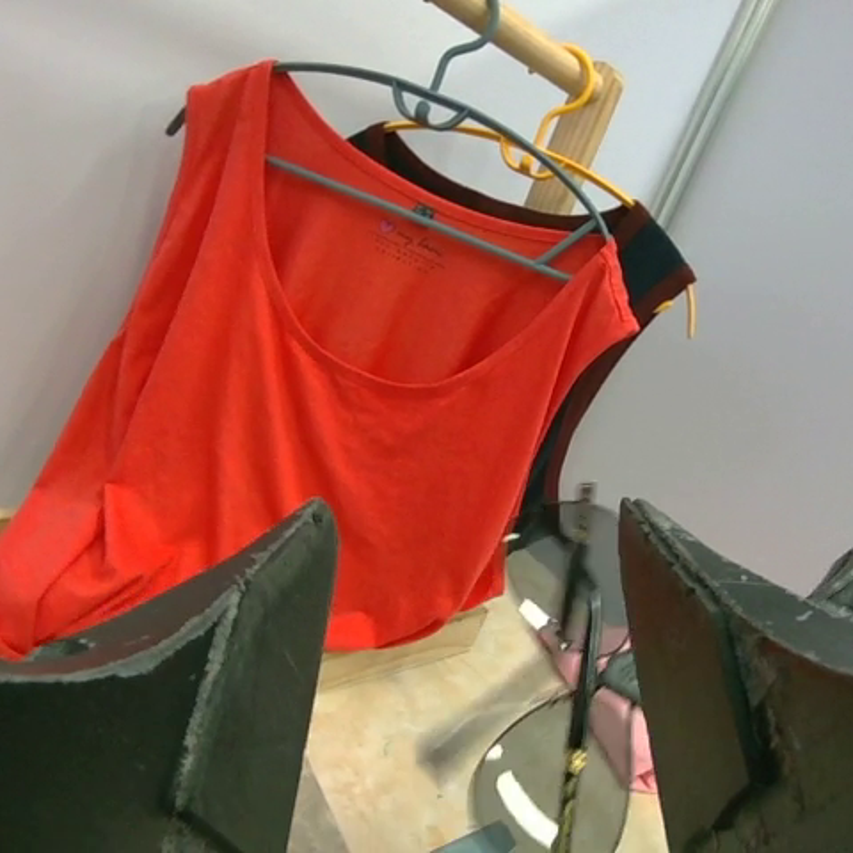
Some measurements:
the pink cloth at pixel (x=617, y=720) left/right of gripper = right
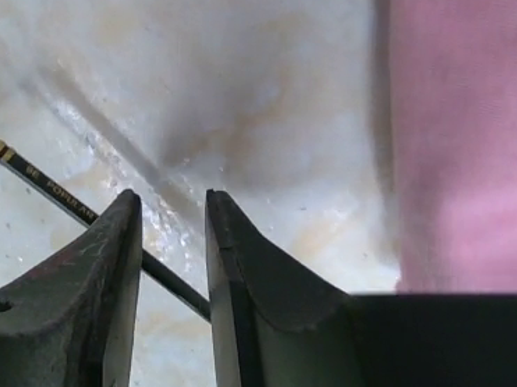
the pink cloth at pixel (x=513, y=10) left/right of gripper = right
